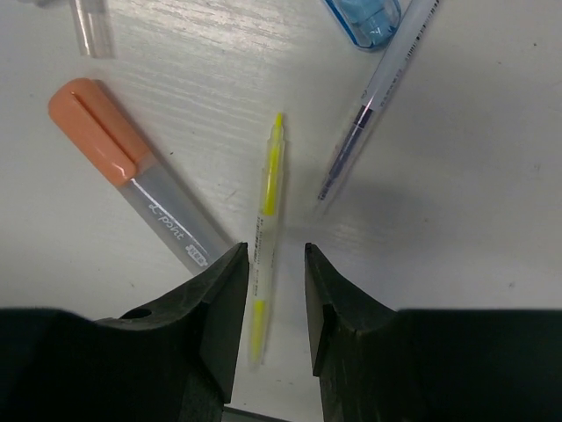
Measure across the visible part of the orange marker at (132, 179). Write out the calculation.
True size ≈ 2.2 cm
Opposite edges: (119, 190), (156, 159)
Size in the image = √((156 - 119)² + (190 - 159)²) = 48 px
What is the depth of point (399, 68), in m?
0.138
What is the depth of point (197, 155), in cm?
16.0
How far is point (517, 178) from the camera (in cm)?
15.5
